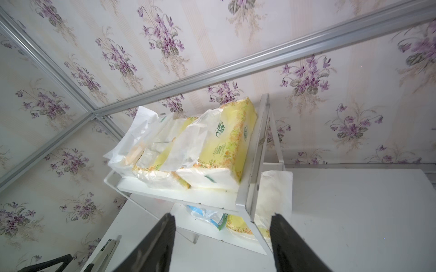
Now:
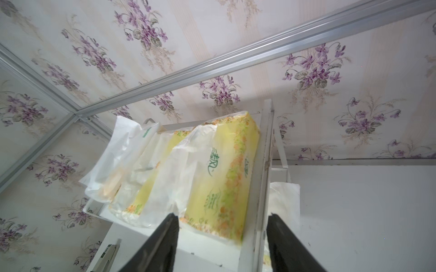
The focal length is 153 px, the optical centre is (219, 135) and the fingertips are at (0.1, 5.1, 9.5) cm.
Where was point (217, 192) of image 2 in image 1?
[223, 144]
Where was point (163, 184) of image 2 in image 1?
[179, 148]
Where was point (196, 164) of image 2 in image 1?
[206, 132]
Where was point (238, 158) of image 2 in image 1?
[239, 123]
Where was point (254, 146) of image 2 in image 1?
[252, 122]
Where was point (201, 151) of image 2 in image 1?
[210, 126]
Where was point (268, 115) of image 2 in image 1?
[265, 104]
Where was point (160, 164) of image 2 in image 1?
[176, 138]
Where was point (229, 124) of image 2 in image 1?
[233, 106]
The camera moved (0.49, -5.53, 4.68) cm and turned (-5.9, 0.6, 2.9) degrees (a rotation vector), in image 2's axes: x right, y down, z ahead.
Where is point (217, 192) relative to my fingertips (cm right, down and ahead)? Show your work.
Same point in image 1: (223, 144)
Lens distortion: small
Without the rotation = (223, 144) rotated by (5.9, -0.6, -2.9) degrees = (221, 128)
Shift in y = 128 - 192 = -64 px
Pixels from centre = 128 - 135 = -7 px
Depth = (focal length · move down - pixels from centre · move ahead) / shift = (153 · (-5.53) - (-7) · 4.68) / (-64) = (-846.09 - (-32.76)) / (-64) = -813.33 / (-64) = 12.7 cm
Right of the camera ≈ -0.2 cm
Down from the camera ≈ 4.4 cm
Offset = (right, down, depth) - fingertips = (-0.2, 4.4, 12.7) - (0.1, 5.1, 9.5) = (-0.3, -0.7, 3.2) cm
If I closed now, would that point be between the fingertips? no
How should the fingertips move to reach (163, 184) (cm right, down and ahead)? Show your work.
Same point in image 1: (179, 148)
Lens distortion: small
Without the rotation = (179, 148) rotated by (5.9, -0.6, -2.9) degrees = (178, 134)
Shift in y = 134 - 184 = -50 px
Pixels from centre = 134 - 135 = -1 px
Depth = (focal length · move down - pixels from centre · move ahead) / shift = (153 · (-5.53) - (-1) · 4.68) / (-50) = (-846.09 - (-4.68)) / (-50) = -841.41 / (-50) = 16.8 cm
Right of the camera ≈ -6.2 cm
Down from the camera ≈ 5.1 cm
Offset = (right, down, depth) - fingertips = (-6.2, 5.1, 16.8) - (0.1, 5.1, 9.5) = (-6.3, 0.0, 7.3) cm
If I closed now, would that point be between the fingertips? no
